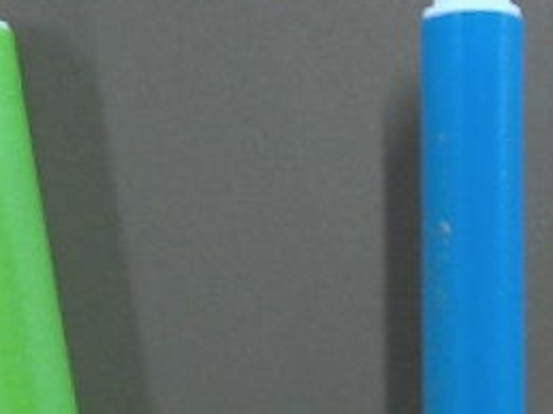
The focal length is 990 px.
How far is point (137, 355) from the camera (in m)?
0.173
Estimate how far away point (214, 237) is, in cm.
17.3
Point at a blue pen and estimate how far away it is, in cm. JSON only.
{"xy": [472, 24], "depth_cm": 14.2}
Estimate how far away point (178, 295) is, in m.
0.173
